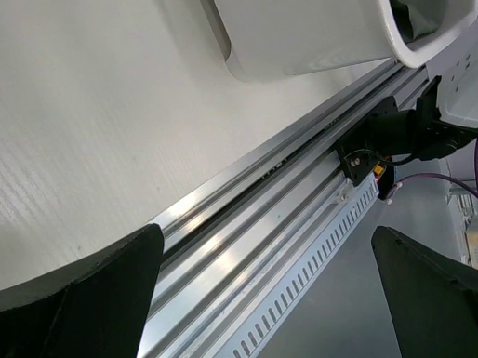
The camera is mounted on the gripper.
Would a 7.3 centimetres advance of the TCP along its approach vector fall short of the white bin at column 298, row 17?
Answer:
Yes
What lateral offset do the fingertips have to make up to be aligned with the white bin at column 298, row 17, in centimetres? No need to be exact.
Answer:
right 2
